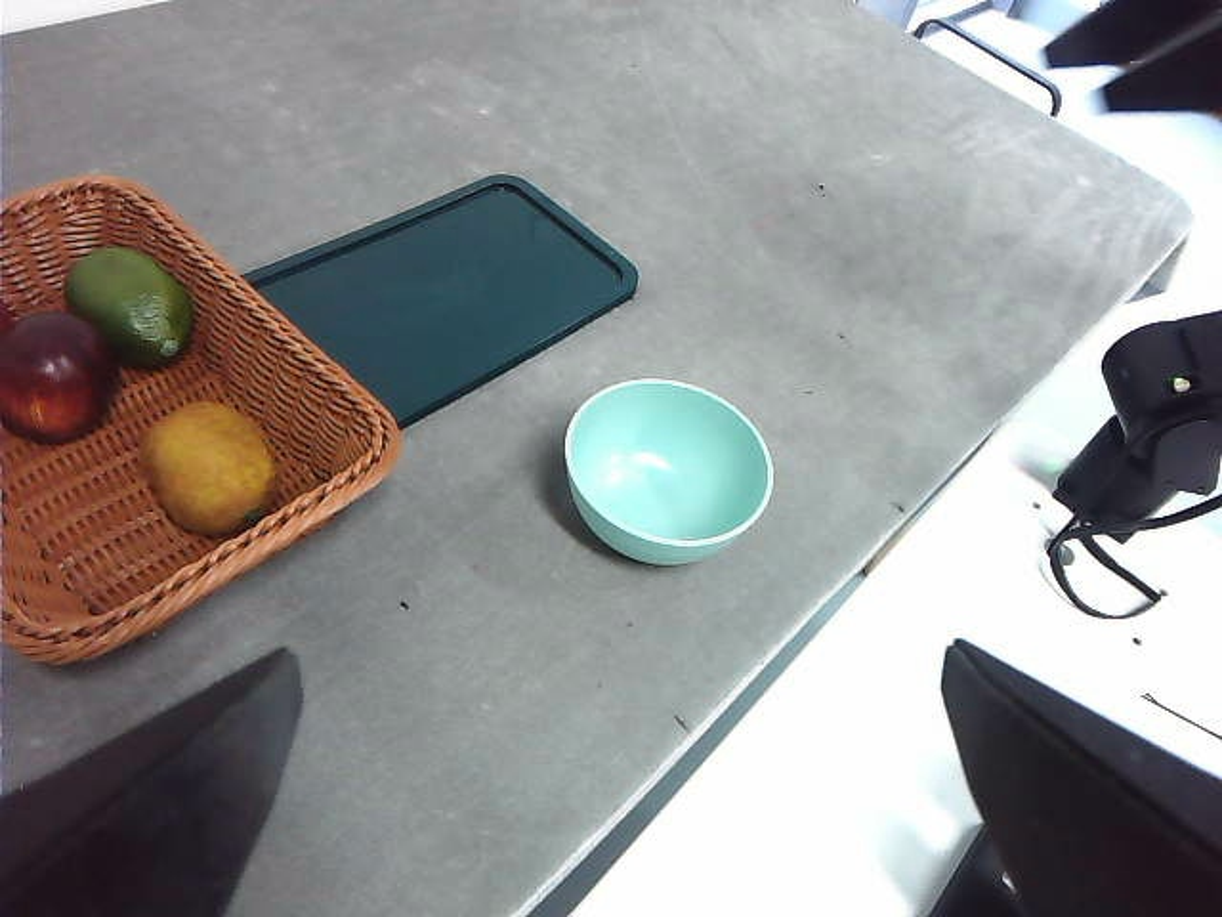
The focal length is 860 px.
Between the counter at column 802, row 213 and the dark red fruit at column 52, row 375, which is further from where the shot was taken? the counter
Check the length of the green fruit at column 132, row 308. Report lengths in centimetres. 7.3 cm
need distance the green fruit at column 132, row 308 to the counter at column 802, row 213
Report lengths in centimetres. 52.8 cm
Any idea how far the dark red fruit at column 52, row 375 is from the wicker basket at column 327, row 392? Report lengths in centimetres. 13.2 cm
Is the green fruit at column 132, row 308 more than 8 cm in width? Answer yes or no. no
